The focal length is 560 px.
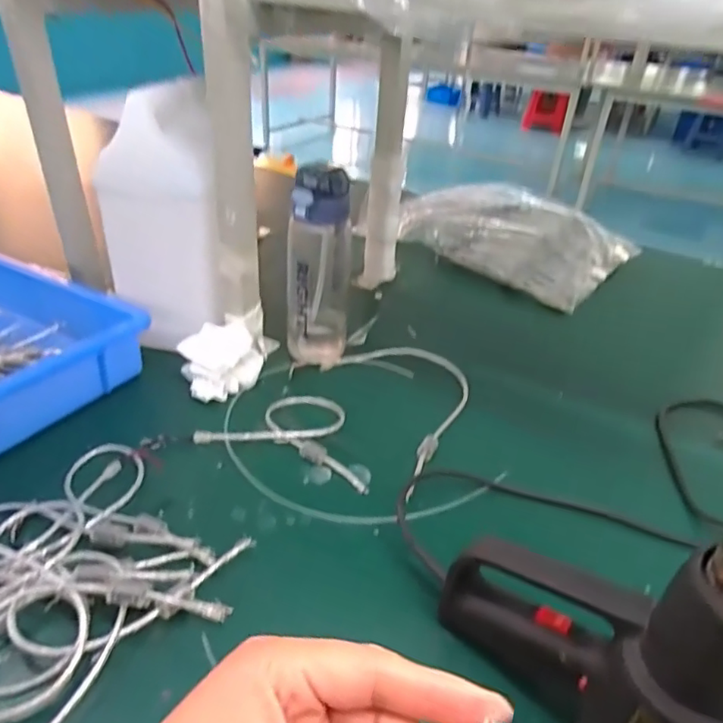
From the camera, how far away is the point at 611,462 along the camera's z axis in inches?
25.08

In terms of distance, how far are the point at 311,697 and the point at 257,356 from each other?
0.503 metres

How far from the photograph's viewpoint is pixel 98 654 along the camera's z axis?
37.6cm

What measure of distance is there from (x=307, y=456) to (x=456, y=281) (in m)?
0.499

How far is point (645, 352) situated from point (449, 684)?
27.11 inches

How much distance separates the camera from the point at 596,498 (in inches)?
24.68

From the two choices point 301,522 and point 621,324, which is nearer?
point 301,522

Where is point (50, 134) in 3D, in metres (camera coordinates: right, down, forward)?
(-0.371, -0.271, 0.666)

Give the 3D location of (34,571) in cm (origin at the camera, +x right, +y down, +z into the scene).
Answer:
(-23.7, 15.3, 40.5)

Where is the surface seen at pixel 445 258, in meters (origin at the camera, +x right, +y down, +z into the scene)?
(0.147, -0.180, 0.978)

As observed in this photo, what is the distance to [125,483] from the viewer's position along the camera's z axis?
0.506 meters

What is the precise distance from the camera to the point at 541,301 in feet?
2.869

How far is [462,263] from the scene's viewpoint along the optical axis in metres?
0.957

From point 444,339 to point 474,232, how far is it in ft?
0.911

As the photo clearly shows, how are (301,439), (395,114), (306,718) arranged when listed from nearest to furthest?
(306,718) → (301,439) → (395,114)

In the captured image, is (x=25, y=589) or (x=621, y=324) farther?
(x=621, y=324)

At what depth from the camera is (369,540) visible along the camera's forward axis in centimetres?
49.1

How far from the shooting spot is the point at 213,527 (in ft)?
1.592

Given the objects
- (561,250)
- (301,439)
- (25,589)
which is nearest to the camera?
(25,589)

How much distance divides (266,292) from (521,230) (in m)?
0.458

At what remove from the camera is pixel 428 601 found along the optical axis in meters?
0.454

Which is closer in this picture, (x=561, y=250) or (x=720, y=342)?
(x=720, y=342)

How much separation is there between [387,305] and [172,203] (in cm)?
36.2
